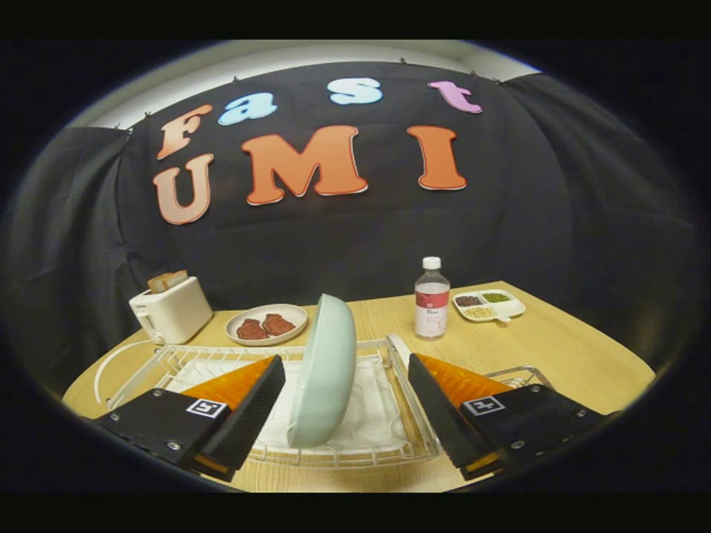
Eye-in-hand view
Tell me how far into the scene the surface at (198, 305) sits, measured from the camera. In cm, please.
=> 53.9 cm
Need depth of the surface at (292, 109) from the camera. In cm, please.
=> 52.7 cm
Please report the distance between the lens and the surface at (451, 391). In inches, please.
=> 3.5 in
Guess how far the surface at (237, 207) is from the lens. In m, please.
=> 0.605 m
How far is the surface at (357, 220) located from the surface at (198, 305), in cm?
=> 50.1 cm
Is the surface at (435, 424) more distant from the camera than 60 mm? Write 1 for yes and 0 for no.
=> 1
